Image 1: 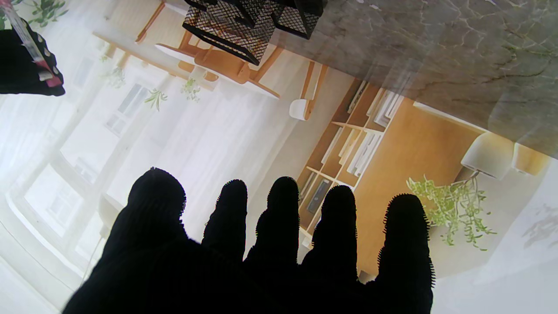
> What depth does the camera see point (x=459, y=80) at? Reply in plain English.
From the viewpoint of this photo, point (x=459, y=80) is 31.6 cm away.
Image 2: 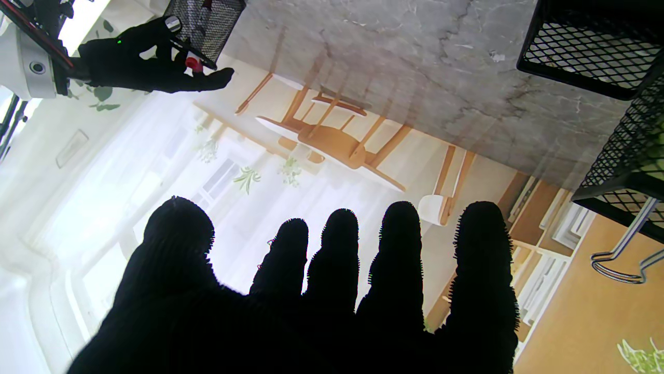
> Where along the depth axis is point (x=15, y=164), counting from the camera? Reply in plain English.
Relative to the camera, point (x=15, y=164) sits at a depth of 99.4 cm.
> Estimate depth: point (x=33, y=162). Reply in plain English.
The camera sees point (x=33, y=162) at a depth of 95.7 cm.
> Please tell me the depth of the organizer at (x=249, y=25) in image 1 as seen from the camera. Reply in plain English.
The camera is separated from the organizer at (x=249, y=25) in image 1 by 28.5 cm.
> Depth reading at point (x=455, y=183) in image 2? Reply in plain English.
The picture puts point (x=455, y=183) in image 2 at a depth of 45.9 cm.
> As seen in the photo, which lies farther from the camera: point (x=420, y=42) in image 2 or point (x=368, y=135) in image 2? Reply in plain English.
Comparing how far point (x=420, y=42) in image 2 and point (x=368, y=135) in image 2 are from the camera, the farther is point (x=368, y=135) in image 2.
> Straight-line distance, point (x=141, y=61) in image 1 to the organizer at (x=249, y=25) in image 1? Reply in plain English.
The distance from point (x=141, y=61) in image 1 to the organizer at (x=249, y=25) in image 1 is 55.1 cm.
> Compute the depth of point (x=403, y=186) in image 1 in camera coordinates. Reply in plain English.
From where the picture was taken, point (x=403, y=186) in image 1 is about 47.3 cm away.
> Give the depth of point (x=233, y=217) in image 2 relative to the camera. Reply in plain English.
Point (x=233, y=217) in image 2 appears at a camera distance of 58.9 cm.
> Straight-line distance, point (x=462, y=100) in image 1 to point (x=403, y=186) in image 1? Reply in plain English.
The distance of point (x=462, y=100) in image 1 from point (x=403, y=186) in image 1 is about 18.3 cm.
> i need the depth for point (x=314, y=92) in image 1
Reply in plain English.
The range from the camera to point (x=314, y=92) in image 1 is 53.4 cm.
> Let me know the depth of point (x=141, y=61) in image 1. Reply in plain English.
From the lens, point (x=141, y=61) in image 1 is about 68.8 cm away.
